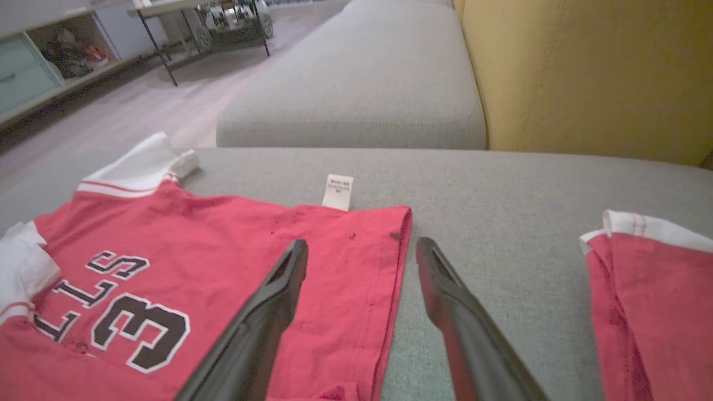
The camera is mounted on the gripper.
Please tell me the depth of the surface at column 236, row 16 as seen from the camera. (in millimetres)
Its depth is about 2473 millimetres.

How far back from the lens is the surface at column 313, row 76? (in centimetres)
60 centimetres, roughly.

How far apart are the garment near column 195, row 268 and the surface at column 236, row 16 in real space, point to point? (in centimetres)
It comes to 313 centimetres.

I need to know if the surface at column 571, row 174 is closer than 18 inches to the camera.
Yes.

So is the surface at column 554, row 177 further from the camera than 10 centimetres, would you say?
Yes.

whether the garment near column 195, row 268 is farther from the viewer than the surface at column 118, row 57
No.

